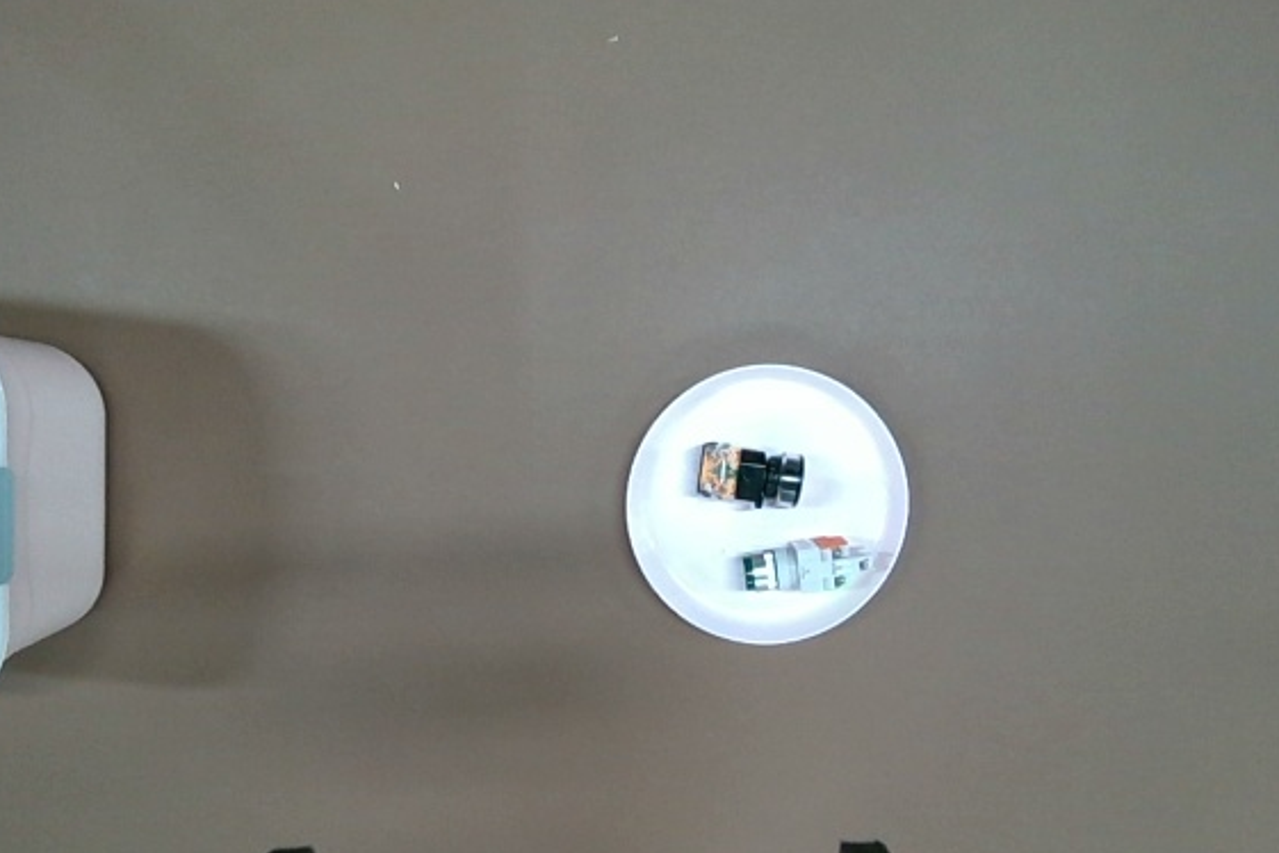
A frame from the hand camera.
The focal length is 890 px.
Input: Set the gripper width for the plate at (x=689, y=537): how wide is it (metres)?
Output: 0.187 metres
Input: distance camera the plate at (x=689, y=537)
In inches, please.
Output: 23.6 inches
